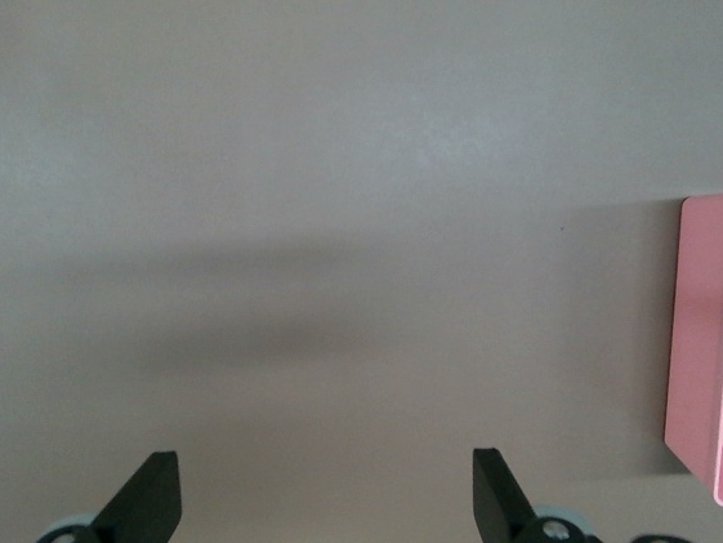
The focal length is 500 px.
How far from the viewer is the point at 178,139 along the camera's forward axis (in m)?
0.543

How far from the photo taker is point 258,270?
56.6cm

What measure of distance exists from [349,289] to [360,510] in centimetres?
27.8

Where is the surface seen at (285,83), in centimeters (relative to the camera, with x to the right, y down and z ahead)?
(-8.1, -20.1, 53.3)

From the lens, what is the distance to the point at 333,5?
52.0 cm

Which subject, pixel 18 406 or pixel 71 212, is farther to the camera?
pixel 18 406

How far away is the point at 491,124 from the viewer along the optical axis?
1.767 feet

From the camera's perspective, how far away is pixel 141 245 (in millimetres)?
562

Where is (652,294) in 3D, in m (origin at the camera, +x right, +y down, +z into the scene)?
(0.334, 0.027, 0.568)

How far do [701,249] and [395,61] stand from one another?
0.376 m

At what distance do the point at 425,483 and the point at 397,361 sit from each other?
0.159 metres

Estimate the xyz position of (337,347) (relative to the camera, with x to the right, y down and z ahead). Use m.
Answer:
(-0.028, 0.088, 0.580)

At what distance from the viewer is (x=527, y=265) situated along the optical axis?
0.563 meters

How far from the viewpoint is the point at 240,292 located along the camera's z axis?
570mm

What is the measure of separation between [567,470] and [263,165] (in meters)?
0.510

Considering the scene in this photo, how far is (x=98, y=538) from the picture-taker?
10.9 centimetres

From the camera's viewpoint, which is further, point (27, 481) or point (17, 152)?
point (27, 481)

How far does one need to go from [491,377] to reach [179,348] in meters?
0.367

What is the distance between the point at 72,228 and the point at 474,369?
487mm

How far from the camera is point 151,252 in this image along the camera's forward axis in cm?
56.3

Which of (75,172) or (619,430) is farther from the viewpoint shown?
(619,430)
